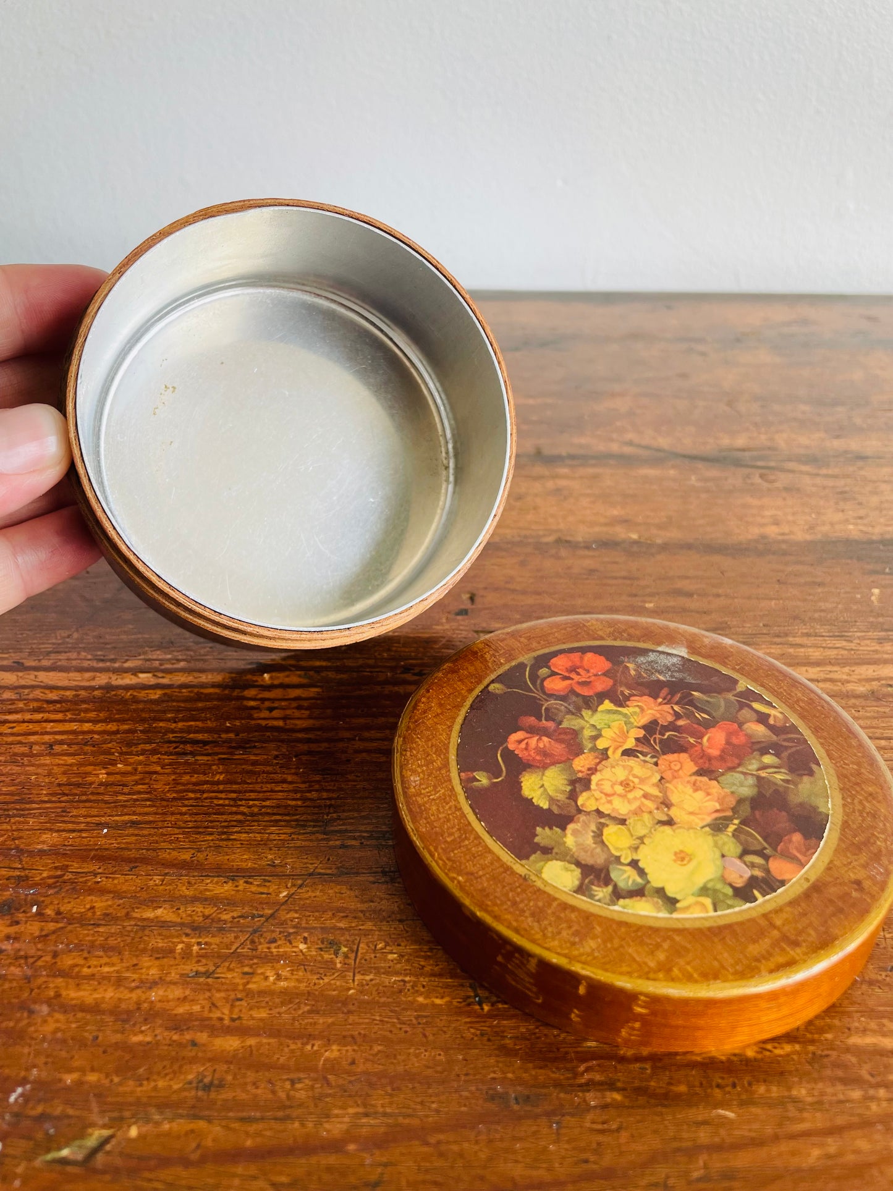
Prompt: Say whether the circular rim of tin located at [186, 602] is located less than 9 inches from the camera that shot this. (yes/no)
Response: no

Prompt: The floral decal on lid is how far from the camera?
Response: approx. 11.1 inches

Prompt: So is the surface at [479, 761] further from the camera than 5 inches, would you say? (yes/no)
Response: yes

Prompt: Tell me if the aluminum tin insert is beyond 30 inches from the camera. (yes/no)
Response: no

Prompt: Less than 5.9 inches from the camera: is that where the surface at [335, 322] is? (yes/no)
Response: no

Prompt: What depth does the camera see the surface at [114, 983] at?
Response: approx. 10.3 inches

